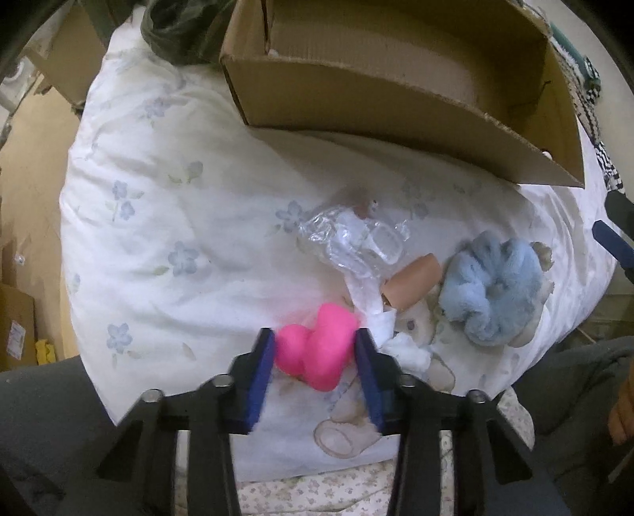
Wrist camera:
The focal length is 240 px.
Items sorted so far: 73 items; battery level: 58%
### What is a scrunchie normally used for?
It is used to tie back hair.

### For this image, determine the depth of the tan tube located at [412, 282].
0.148 m

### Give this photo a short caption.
Gripper over items on floral bedding

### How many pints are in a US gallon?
8 pints

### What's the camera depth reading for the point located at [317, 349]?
0.109 m

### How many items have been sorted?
73 items

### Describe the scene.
A two-jawed gripper reaches over a white cloth surface printed with blue flowers. On it lie a bright pink object, a tan tube, clear crumpled plastic, a fluffy light blue scrunchie and some pale plush-looking items. An open cardboard box sits at the far side.

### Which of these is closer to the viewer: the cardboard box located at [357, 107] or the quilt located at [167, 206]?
The cardboard box

